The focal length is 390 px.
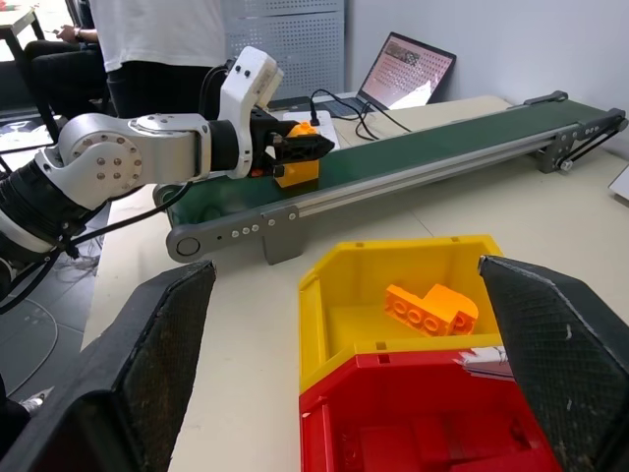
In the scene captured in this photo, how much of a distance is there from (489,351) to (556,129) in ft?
1.541

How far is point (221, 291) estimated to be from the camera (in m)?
0.411

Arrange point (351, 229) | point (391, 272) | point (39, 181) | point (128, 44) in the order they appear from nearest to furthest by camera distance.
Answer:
point (39, 181) < point (391, 272) < point (351, 229) < point (128, 44)

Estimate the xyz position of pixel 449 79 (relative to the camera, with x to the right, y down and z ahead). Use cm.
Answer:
(40.0, -44.7, 109.5)

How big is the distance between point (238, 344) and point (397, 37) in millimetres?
1309

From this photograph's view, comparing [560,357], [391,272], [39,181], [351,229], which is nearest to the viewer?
[560,357]

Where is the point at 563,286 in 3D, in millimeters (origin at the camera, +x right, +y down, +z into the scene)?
(49, 10, 73)

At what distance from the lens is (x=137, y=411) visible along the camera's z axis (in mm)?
60

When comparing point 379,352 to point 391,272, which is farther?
point 391,272

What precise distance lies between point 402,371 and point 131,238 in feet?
1.264

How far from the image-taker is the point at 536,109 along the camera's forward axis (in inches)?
24.75

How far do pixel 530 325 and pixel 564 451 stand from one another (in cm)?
2.3

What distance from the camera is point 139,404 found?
0.061 m

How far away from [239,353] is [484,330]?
0.705 feet

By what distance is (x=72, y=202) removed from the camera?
1.001 feet

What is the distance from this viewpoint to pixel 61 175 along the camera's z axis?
0.957 ft

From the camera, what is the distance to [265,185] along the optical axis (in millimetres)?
442

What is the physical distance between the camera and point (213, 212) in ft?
1.324

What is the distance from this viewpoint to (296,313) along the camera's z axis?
38.6cm

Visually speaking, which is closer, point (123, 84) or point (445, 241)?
point (445, 241)

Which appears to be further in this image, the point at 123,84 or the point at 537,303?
the point at 123,84

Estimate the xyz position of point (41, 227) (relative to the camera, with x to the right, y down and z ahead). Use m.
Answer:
(-0.212, -0.007, 0.305)

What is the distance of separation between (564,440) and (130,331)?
7.9cm
